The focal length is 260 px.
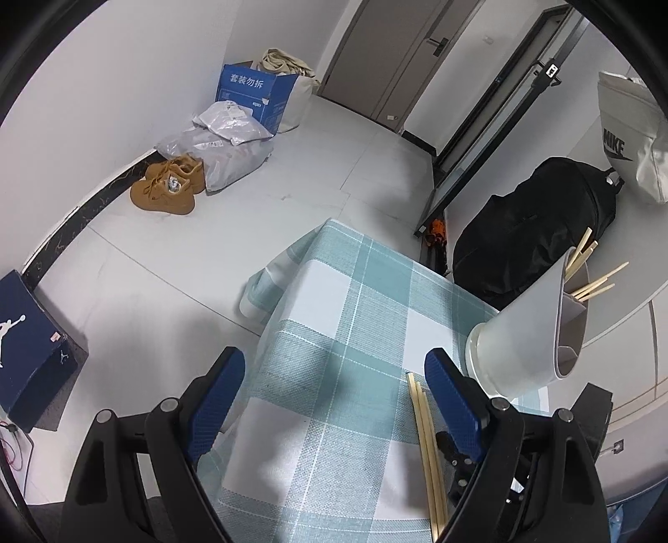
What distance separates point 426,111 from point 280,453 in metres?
2.484

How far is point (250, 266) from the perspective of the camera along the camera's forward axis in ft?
2.364

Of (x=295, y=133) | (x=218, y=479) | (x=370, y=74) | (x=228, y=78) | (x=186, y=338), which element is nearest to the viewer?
(x=218, y=479)

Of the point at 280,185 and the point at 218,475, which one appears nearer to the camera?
the point at 218,475

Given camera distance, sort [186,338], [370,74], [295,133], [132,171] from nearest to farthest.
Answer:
[186,338], [132,171], [295,133], [370,74]

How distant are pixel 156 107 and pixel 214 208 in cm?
47.7

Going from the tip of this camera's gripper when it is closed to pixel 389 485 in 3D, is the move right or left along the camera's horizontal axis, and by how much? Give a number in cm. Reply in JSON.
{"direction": "right", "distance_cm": 4.6}

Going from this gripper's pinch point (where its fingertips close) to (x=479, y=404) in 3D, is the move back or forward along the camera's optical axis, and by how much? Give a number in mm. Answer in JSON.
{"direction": "back", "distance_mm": 61}

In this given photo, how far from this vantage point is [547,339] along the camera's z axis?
168mm

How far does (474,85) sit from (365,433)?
2483mm

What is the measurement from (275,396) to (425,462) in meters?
0.148

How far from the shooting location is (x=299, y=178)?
1042 mm

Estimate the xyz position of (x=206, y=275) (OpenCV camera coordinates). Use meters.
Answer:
(-0.349, -0.027, 0.649)

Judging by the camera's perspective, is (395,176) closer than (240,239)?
No

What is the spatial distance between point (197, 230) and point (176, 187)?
15.9 cm

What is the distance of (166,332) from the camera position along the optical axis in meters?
0.528

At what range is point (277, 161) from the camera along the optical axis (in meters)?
1.057

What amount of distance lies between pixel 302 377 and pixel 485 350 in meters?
0.199

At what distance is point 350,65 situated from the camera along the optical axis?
1647 millimetres

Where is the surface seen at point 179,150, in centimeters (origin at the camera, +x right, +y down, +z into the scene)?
(-56.6, -49.7, 72.8)

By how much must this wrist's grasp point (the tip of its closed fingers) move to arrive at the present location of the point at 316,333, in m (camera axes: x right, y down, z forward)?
(-0.014, 0.006, 0.086)

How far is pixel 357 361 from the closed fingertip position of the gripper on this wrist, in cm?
9.5

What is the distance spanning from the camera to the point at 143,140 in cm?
63.0

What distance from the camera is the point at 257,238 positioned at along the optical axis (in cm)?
78.4

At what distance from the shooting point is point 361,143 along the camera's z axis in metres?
1.539

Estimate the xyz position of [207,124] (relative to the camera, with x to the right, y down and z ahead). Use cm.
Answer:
(-51.5, -65.5, 80.6)

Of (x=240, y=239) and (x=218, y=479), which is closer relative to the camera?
(x=218, y=479)
